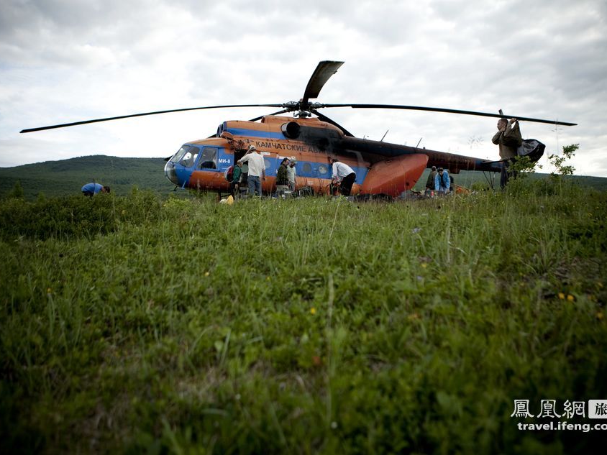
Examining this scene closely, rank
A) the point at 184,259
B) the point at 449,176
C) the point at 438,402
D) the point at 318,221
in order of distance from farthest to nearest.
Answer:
the point at 449,176 > the point at 318,221 > the point at 184,259 > the point at 438,402

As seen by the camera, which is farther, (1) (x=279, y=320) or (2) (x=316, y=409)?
(1) (x=279, y=320)

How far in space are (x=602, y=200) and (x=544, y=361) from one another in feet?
19.6

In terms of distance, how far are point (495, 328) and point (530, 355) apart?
28cm

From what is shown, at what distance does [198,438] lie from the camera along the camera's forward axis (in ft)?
5.12

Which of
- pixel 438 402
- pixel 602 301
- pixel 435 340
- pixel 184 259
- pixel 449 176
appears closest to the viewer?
pixel 438 402

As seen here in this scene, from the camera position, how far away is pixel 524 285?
2885 mm

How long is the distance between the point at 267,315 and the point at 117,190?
7061 centimetres

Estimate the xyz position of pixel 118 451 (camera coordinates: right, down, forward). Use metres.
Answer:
(-1.01, 1.22, 1.59)

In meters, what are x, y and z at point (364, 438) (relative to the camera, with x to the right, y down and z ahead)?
(0.31, 1.08, 1.48)

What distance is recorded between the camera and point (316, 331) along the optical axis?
2.38 meters

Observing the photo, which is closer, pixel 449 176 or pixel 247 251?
pixel 247 251

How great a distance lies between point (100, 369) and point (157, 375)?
556 mm

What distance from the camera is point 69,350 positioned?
2440 mm

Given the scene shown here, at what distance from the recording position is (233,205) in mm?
7118

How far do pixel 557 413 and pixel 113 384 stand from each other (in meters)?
2.75

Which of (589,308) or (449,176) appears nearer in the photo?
(589,308)

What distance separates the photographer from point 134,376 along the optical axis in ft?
7.01

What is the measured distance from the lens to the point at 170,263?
3876 mm

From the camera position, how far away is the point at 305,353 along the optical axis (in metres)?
2.11

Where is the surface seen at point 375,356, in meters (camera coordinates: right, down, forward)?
(0.52, 0.94, 2.09)

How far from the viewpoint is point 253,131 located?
37.5 ft

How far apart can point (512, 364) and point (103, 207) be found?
732 cm
